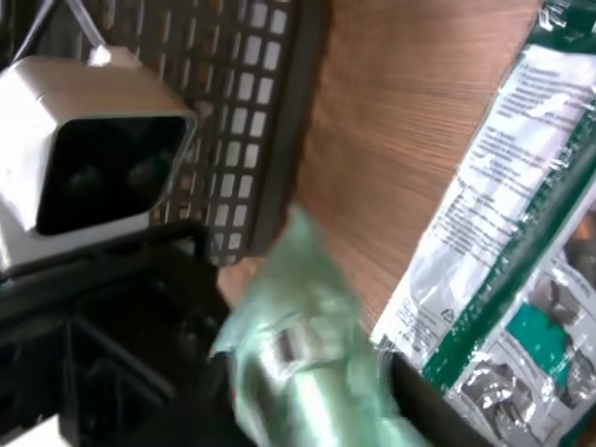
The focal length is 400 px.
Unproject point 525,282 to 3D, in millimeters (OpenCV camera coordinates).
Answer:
(114, 30, 198)

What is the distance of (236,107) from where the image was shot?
419 millimetres

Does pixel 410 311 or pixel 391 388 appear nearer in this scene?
pixel 391 388

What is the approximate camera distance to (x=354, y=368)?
0.259ft

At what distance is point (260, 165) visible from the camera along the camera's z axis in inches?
18.16

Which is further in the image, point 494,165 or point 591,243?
point 494,165

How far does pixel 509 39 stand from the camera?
226mm

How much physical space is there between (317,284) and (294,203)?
36.7 centimetres

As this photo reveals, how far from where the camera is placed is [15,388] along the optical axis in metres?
0.126

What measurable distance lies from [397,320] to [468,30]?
0.194 m

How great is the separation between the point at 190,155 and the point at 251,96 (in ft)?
0.291

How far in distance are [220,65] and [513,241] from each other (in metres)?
0.314

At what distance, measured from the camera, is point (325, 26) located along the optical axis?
42.7 cm

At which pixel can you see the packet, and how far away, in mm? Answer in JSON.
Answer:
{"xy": [301, 335], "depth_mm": 85}

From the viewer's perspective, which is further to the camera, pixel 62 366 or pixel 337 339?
pixel 62 366

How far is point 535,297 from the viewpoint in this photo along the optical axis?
0.194 metres

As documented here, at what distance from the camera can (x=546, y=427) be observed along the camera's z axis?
179mm

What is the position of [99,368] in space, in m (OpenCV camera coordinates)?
(-0.060, 0.044, 0.123)
